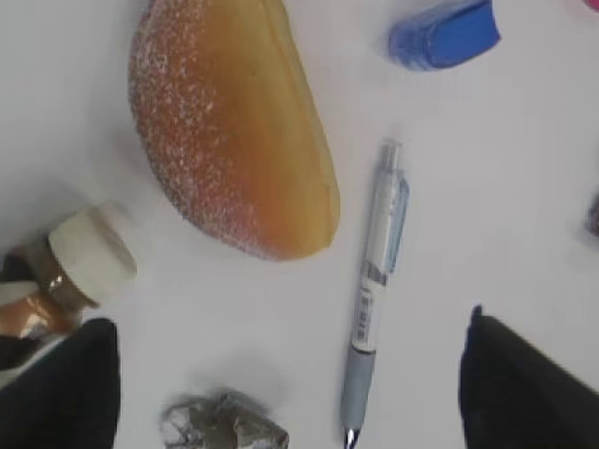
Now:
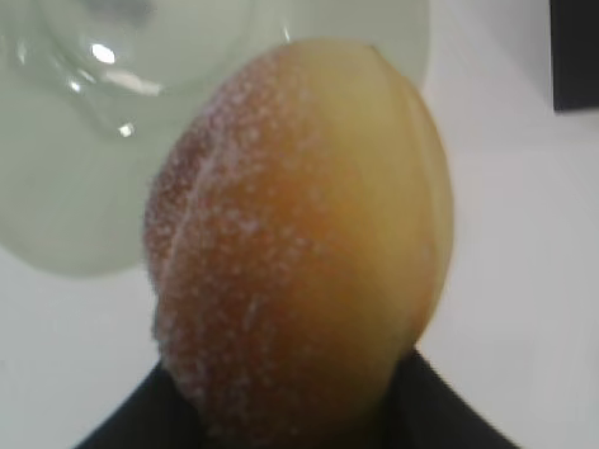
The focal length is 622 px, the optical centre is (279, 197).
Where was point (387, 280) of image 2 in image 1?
moved
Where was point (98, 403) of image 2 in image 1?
out of view
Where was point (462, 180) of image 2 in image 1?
out of view
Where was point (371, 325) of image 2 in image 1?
moved
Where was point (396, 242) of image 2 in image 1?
moved
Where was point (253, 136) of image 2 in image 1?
moved
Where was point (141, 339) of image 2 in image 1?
out of view
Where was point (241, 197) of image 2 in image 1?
moved
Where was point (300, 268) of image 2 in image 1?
moved
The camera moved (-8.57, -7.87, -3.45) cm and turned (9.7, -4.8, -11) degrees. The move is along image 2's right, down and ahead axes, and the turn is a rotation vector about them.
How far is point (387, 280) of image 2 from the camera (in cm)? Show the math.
In image 1: it moved, so can't triangulate
Depth by eye ≈ 8.3 cm
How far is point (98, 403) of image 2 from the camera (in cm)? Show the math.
In image 1: out of view, so can't triangulate
Depth by eye ≈ 27.6 cm
